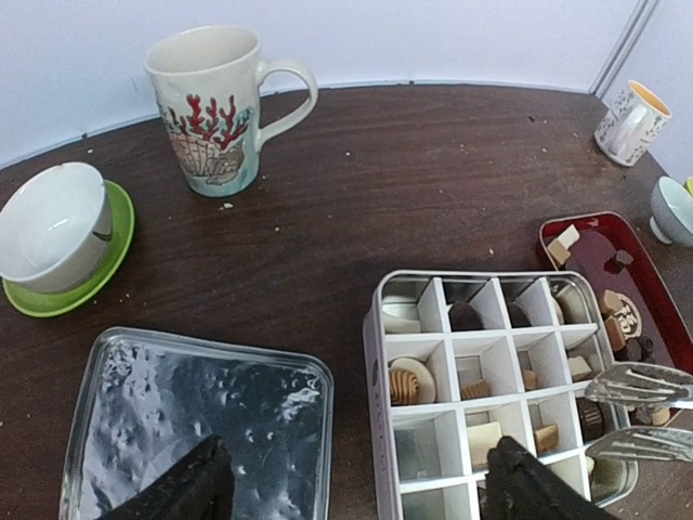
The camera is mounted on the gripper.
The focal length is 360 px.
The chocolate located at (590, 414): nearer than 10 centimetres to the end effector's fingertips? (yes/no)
no

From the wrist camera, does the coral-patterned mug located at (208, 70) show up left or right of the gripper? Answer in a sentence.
Measured against the claw, the coral-patterned mug located at (208, 70) lies left.

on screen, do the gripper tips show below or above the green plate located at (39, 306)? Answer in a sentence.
In the photo, the gripper tips are below the green plate located at (39, 306).

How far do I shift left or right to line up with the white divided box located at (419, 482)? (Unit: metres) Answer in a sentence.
In the left-right direction, the white divided box located at (419, 482) is displaced from the claw by 0.034 metres right.

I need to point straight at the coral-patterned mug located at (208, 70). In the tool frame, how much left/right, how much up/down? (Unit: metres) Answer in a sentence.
To center the coral-patterned mug located at (208, 70) on the tool axis, the gripper moves 0.102 metres left and 0.124 metres up.

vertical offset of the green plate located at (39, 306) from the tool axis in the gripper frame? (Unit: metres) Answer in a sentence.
The TCP, moving up or down in the gripper's frame to center on the green plate located at (39, 306), needs to go 0.034 metres down.

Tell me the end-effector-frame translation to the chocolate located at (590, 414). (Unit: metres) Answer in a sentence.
The fingertips will meet the chocolate located at (590, 414) after a gripper-frame move of 0.182 metres right, 0.111 metres down and 0.103 metres forward.

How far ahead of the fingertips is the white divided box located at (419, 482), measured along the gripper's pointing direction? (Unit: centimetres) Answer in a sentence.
To be level with the white divided box located at (419, 482), the gripper must still advance 5.2 centimetres.

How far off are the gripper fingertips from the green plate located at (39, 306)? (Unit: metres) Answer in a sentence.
The gap from the gripper tips to the green plate located at (39, 306) is around 0.302 metres.

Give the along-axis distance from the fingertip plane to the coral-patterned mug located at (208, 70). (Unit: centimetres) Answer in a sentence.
The remaining forward travel before the fingers are even with the coral-patterned mug located at (208, 70) is 17.9 centimetres.

